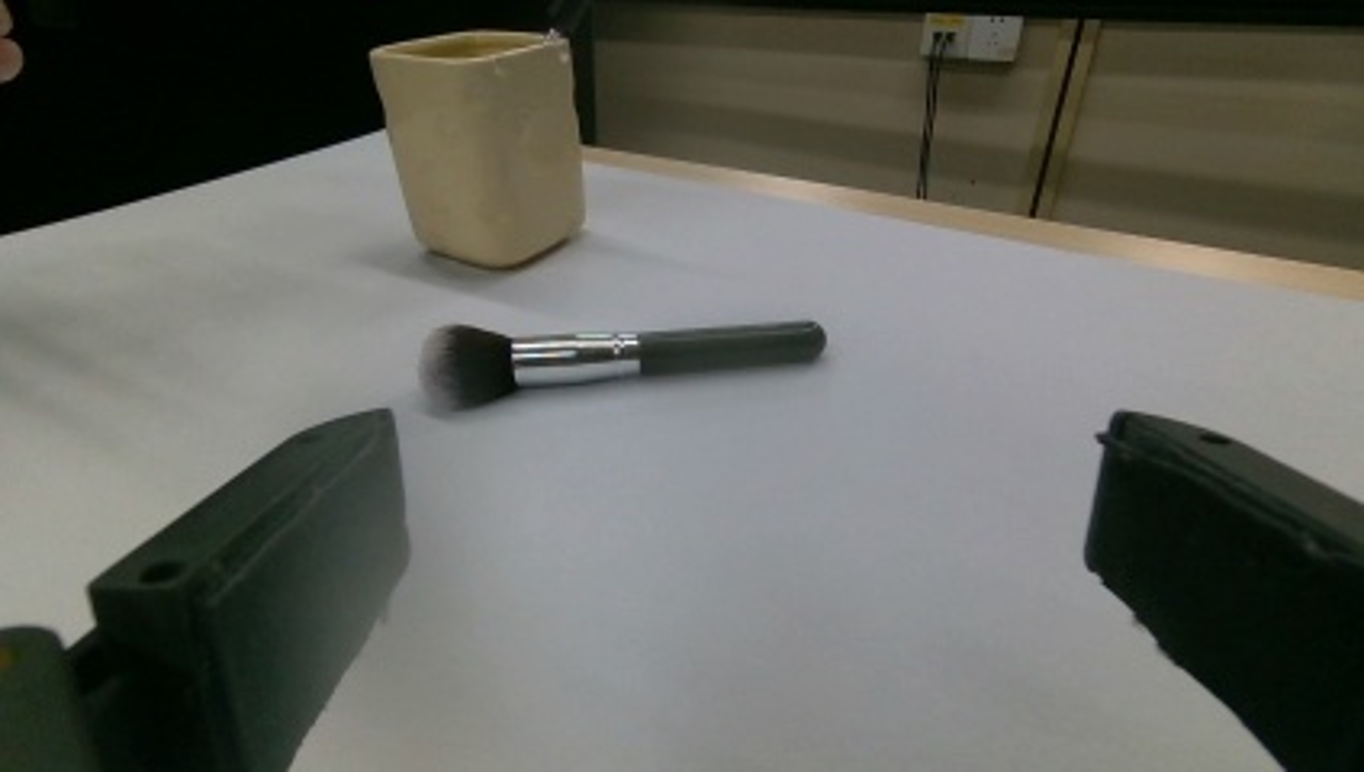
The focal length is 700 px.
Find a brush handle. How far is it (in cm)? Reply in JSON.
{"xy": [751, 345], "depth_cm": 29.0}
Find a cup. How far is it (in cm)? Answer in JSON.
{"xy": [474, 88], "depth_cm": 32.6}
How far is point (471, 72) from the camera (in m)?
0.32
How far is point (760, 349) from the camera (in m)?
0.29
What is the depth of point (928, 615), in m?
0.19
